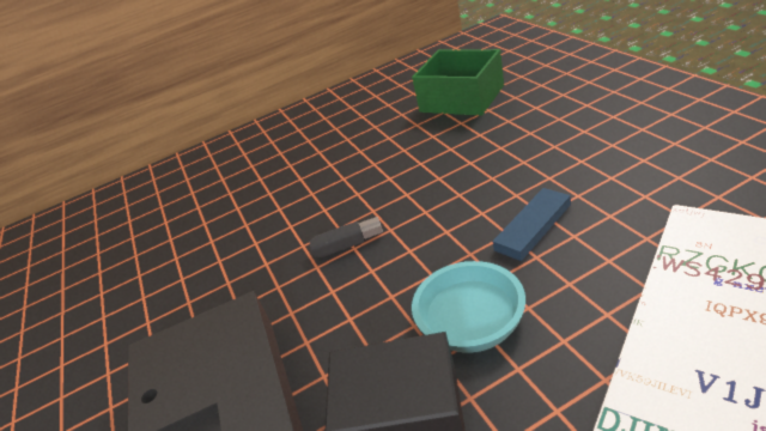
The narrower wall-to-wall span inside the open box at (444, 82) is 2 inches.
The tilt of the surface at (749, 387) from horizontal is 0 degrees.
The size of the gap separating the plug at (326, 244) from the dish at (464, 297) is 3 inches.
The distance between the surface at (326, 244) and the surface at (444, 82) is 8 inches.
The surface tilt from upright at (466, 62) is 0 degrees.
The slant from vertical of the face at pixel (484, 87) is 1 degree.
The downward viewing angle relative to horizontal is 37 degrees.
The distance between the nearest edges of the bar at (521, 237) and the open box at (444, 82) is 5 inches.
